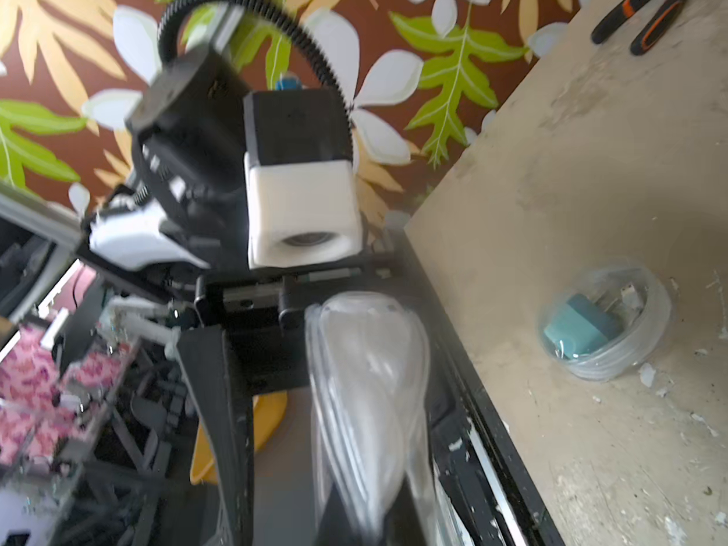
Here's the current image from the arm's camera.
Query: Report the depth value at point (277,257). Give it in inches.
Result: Somewhere near 5.1 in.
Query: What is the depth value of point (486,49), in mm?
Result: The depth is 644 mm.
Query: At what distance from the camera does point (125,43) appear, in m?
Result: 0.547 m or so.
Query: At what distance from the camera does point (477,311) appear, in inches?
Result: 19.2 in, roughly.
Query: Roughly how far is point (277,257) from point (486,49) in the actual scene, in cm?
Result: About 66.2 cm.
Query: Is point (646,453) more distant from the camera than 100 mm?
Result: yes
